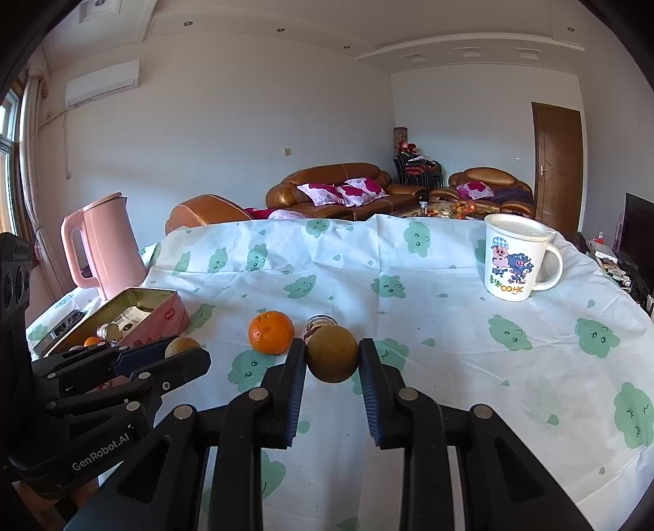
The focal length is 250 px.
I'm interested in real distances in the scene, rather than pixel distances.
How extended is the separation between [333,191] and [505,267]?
2.55 m

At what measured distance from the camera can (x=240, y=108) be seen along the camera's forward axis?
218.0 cm

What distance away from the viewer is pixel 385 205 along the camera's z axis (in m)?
2.77

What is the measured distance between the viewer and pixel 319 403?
0.18m

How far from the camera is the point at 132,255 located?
0.43 metres

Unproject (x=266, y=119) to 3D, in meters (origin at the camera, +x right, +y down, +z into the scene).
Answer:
(-0.747, -1.896, 2.434)

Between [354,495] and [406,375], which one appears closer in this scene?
[354,495]

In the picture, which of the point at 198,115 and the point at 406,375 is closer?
the point at 406,375

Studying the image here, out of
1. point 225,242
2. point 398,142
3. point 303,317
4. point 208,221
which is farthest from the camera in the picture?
point 398,142

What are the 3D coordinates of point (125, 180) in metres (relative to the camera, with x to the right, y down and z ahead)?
(-1.914, -0.946, 1.615)

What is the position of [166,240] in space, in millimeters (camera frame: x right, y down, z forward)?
(-392, -98, 506)

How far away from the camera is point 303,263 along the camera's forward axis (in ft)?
1.40

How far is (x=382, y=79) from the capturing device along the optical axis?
3.44 metres

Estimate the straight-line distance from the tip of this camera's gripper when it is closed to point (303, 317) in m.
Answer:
0.16

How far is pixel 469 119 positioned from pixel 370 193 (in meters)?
2.38

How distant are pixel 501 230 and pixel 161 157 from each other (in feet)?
8.74

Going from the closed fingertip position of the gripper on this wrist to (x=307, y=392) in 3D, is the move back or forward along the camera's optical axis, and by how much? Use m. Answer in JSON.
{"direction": "forward", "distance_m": 0.063}

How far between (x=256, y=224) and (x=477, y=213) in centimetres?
200.8

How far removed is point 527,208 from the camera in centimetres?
234.0

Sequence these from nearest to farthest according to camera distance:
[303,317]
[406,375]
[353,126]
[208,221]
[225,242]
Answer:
[406,375] < [303,317] < [225,242] < [208,221] < [353,126]

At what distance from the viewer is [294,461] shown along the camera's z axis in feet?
0.45

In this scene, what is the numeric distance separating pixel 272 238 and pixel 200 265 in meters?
0.17

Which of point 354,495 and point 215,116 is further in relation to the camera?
point 215,116

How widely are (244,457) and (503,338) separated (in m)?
0.26

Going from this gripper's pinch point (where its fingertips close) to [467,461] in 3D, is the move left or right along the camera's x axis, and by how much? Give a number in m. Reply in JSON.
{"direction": "right", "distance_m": 0.039}

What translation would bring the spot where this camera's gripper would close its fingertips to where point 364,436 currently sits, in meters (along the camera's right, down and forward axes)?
(0.023, 0.071, 0.020)

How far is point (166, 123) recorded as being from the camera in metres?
1.71
